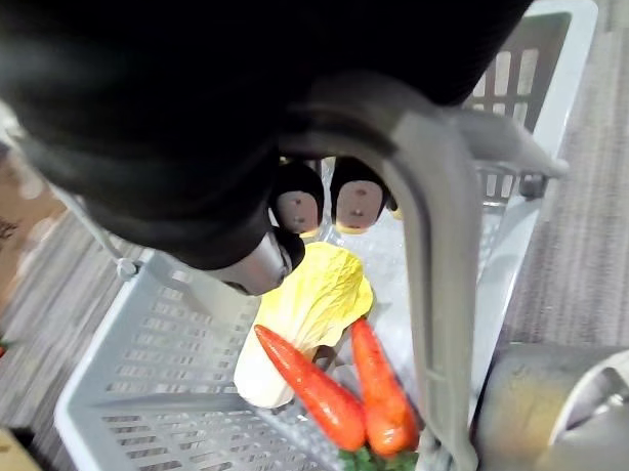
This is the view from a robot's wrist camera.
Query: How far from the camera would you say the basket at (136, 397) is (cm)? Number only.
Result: 27.6
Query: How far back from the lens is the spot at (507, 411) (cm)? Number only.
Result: 12.9
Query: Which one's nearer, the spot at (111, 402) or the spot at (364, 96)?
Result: spot at (364, 96)
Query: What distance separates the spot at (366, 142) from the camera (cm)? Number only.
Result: 6.4
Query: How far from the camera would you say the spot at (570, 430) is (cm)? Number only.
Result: 11.7
